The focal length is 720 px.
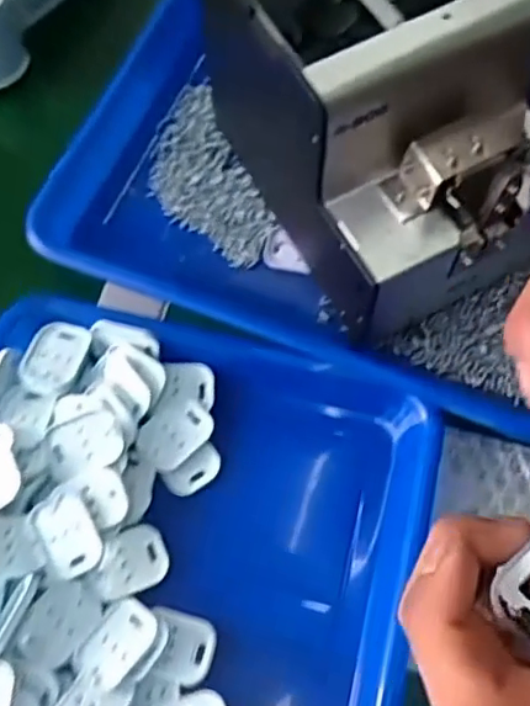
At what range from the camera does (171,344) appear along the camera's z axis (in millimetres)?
399

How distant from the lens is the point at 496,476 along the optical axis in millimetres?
391

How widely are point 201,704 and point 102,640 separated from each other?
0.182 ft

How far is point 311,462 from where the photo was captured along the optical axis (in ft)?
1.31

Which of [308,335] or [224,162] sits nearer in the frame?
[308,335]

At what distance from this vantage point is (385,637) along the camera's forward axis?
37.3 cm

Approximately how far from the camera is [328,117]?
0.31 metres

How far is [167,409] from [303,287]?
0.361 ft

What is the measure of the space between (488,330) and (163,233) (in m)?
0.20

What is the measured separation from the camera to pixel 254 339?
0.39 metres

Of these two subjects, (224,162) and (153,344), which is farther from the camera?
(224,162)

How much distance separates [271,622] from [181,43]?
342 millimetres

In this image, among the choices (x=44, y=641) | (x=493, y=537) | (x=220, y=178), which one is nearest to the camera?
(x=493, y=537)

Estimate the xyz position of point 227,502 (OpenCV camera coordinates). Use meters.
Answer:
(-0.020, 0.080, 0.388)

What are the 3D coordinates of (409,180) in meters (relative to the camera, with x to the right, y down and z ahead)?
(0.071, -0.085, 0.358)

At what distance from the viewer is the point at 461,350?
41.3 centimetres

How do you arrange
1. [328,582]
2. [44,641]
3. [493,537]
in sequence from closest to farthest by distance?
1. [493,537]
2. [44,641]
3. [328,582]

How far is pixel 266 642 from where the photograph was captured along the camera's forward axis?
36.6 cm

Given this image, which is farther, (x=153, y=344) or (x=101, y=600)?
(x=153, y=344)

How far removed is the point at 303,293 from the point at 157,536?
0.16 meters

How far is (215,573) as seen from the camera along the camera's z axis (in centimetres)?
37.5

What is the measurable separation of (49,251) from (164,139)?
0.374 ft

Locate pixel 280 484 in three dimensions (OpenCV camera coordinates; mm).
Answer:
(8, 72, 395)
